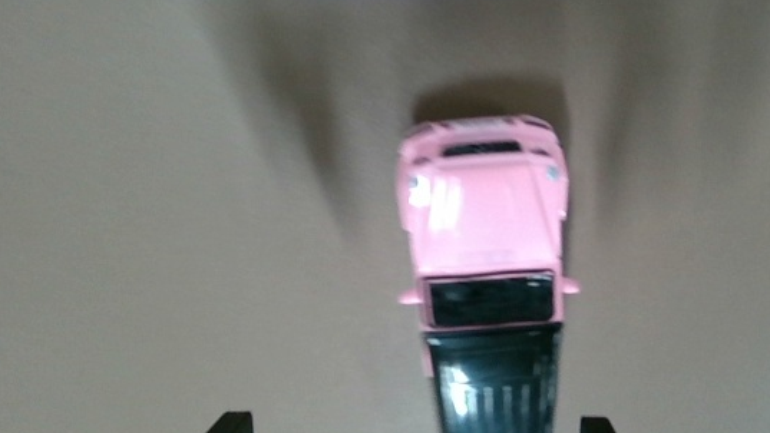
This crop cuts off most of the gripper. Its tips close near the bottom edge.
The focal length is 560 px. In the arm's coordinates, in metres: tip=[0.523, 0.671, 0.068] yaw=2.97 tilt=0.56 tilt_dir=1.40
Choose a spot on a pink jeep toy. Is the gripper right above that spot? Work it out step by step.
Pink jeep toy: pixel (481, 182)
Where the gripper would land: (423, 375)
Gap right in the image ≈ 0.018 m
Gap up in the image ≈ 0.065 m
Image right, in the arm's axes = (cos(yaw), sin(yaw)) = (cos(2.97), sin(2.97)) = (-0.985, 0.171)
Image up, in the arm's axes = (-sin(yaw), cos(yaw)) = (-0.171, -0.985)
Move = gap right · image right + gap up · image up = 0.018 · (-0.985, 0.171) + 0.065 · (-0.171, -0.985) = (-0.029, -0.061) m
Target = tip + move = (0.523, 0.671) + (-0.029, -0.061) = (0.494, 0.610) m
Length of the move = √((-0.029)² + (-0.061)²) = 0.068 m
Lined up (within 0.02 m)? 0.068 ≥ 0.02, so no
